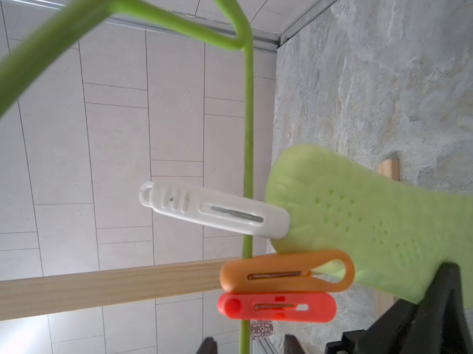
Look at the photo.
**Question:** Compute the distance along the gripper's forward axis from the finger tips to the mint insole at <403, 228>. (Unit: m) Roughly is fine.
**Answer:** Around 0.06 metres forward.

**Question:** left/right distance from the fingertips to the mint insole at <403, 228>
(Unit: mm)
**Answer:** 91 millimetres to the right.

